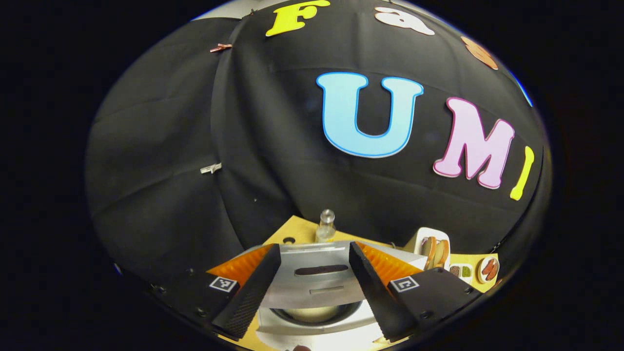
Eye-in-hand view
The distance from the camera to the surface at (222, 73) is 433 mm.
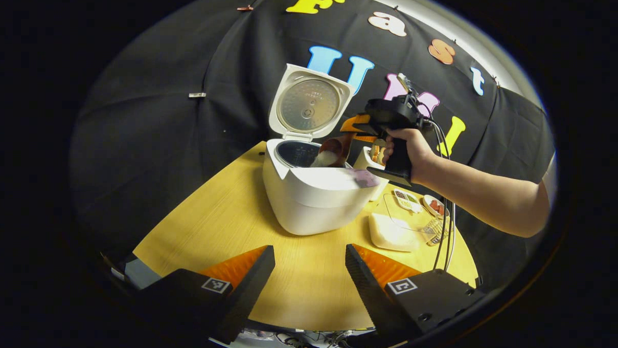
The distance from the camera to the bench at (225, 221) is 339 mm.
